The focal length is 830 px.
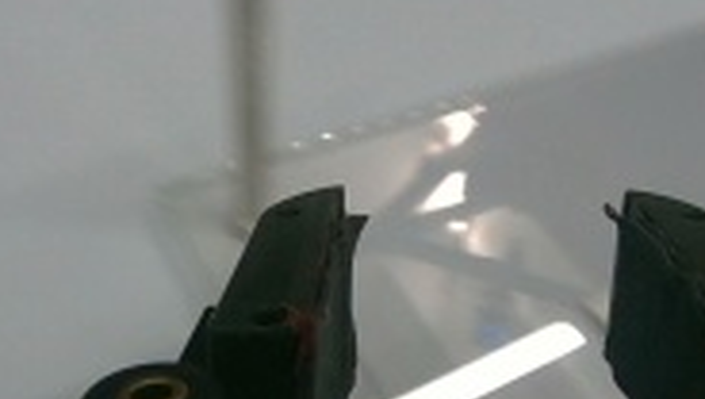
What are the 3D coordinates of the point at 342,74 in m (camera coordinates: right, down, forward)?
(-0.002, -0.032, 0.218)

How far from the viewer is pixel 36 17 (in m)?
0.222

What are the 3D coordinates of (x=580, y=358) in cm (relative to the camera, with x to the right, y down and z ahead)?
(4.7, 3.2, 16.6)

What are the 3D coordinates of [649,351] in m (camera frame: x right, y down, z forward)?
(0.032, 0.016, 0.088)

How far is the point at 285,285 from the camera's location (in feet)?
0.267

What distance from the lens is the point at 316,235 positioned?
0.091 meters

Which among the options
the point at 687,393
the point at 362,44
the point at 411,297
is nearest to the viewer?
the point at 687,393

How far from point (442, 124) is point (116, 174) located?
0.259ft

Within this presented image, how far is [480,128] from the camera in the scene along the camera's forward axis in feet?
0.689

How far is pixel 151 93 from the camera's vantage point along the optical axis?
8.15 inches

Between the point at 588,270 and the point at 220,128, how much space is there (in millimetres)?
92

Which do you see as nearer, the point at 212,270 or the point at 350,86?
the point at 212,270

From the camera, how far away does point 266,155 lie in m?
0.193

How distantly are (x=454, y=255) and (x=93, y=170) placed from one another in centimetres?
8.2

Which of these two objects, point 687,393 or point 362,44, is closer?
point 687,393

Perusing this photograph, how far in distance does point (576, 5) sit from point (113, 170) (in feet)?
0.477

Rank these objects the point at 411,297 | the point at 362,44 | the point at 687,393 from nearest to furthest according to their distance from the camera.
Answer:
the point at 687,393
the point at 411,297
the point at 362,44

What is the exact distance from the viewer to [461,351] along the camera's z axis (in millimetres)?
165

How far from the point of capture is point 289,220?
9.6 centimetres

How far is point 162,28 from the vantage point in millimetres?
224

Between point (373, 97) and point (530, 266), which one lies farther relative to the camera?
point (373, 97)

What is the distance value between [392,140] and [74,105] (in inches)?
2.98
